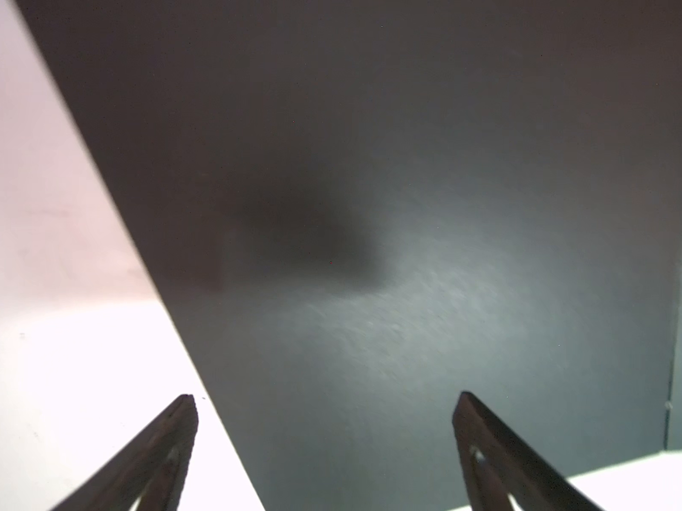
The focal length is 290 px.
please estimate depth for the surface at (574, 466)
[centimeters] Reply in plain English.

The camera is 18 centimeters from the surface at (574, 466).

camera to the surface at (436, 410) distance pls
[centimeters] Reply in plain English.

Roughly 16 centimeters from the viewpoint.

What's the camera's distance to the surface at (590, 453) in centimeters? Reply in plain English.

18 centimeters.

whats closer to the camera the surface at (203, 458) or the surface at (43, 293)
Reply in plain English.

Should be the surface at (43, 293).

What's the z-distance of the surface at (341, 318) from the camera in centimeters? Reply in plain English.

Somewhere near 14 centimeters.

